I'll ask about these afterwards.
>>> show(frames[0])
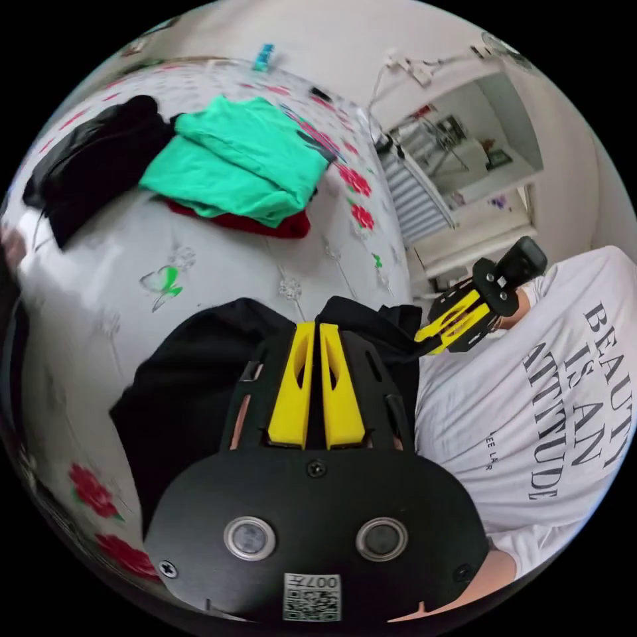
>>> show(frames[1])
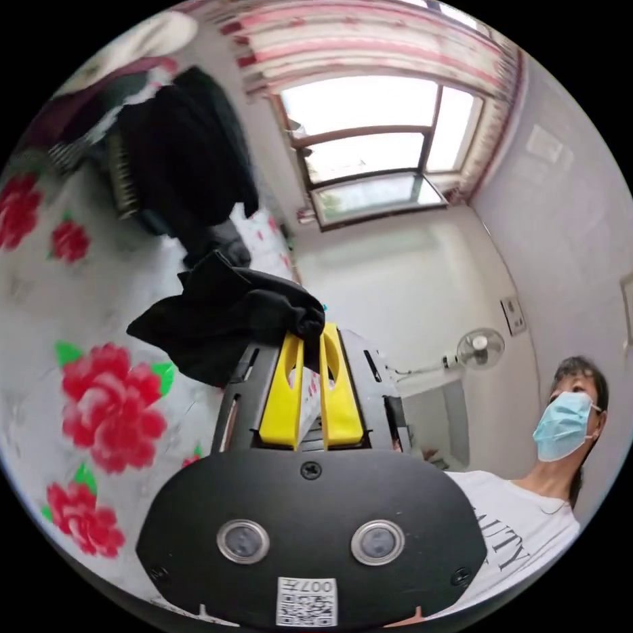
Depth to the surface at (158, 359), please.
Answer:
About 9.1 inches from the camera.
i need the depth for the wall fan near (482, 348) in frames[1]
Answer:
Depth: 39.7 inches.
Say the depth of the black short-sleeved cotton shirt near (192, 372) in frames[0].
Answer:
The depth is 4.6 inches.
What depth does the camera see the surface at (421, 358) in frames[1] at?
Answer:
Estimated at 55.8 inches.
